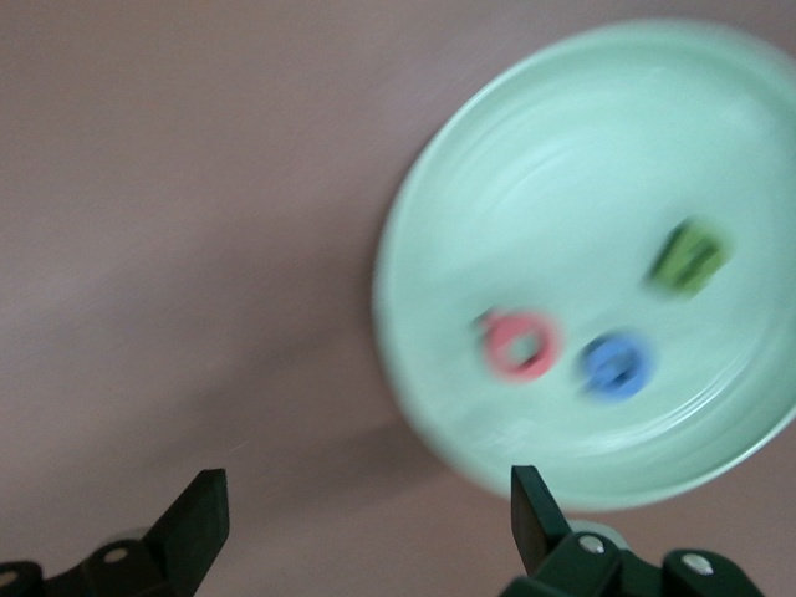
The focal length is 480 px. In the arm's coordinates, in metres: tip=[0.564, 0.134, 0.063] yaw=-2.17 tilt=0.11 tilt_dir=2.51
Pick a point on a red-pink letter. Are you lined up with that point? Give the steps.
Red-pink letter: at (521, 345)
Spot straight below the gripper: (377, 394)
Gap right in the image ≈ 0.067 m
Gap up in the image ≈ 0.025 m
Image right, in the arm's axes = (cos(yaw), sin(yaw)) = (cos(-2.17), sin(-2.17)) = (-0.564, -0.826)
Image up, in the arm's axes = (-sin(yaw), cos(yaw)) = (0.826, -0.564)
Move = gap right × image right + gap up × image up = 0.067 × (-0.564, -0.826) + 0.025 × (0.826, -0.564) = (-0.017, -0.069) m
New position = tip + move = (0.564, 0.134) + (-0.017, -0.069) = (0.547, 0.065) m
Length of the move = √((-0.017)² + (-0.069)²) = 0.071 m
Lined up (within 0.02 m)? 0.071 ≥ 0.02, so no
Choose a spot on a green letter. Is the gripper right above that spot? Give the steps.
Green letter: at (687, 258)
Spot straight below the gripper: (377, 394)
Gap right in the image ≈ 0.140 m
Gap up in the image ≈ 0.064 m
Image right, in the arm's axes = (cos(yaw), sin(yaw)) = (cos(-2.17), sin(-2.17)) = (-0.564, -0.826)
Image up, in the arm's axes = (-sin(yaw), cos(yaw)) = (0.826, -0.564)
Move = gap right × image right + gap up × image up = 0.140 × (-0.564, -0.826) + 0.064 × (0.826, -0.564) = (-0.026, -0.152) m
New position = tip + move = (0.564, 0.134) + (-0.026, -0.152) = (0.538, -0.018) m
Length of the move = √((-0.026)² + (-0.152)²) = 0.154 m
Lined up (within 0.02 m)? 0.154 ≥ 0.02, so no
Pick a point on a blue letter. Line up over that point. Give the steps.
Blue letter: at (616, 363)
Spot straight below the gripper: (377, 394)
Gap right in the image ≈ 0.112 m
Gap up in the image ≈ 0.016 m
Image right, in the arm's axes = (cos(yaw), sin(yaw)) = (cos(-2.17), sin(-2.17)) = (-0.564, -0.826)
Image up, in the arm's axes = (-sin(yaw), cos(yaw)) = (0.826, -0.564)
Move = gap right × image right + gap up × image up = 0.112 × (-0.564, -0.826) + 0.016 × (0.826, -0.564) = (-0.050, -0.102) m
New position = tip + move = (0.564, 0.134) + (-0.050, -0.102) = (0.514, 0.032) m
Length of the move = √((-0.050)² + (-0.102)²) = 0.114 m
Already lined up (within 0.02 m)? 0.114 ≥ 0.02, so no
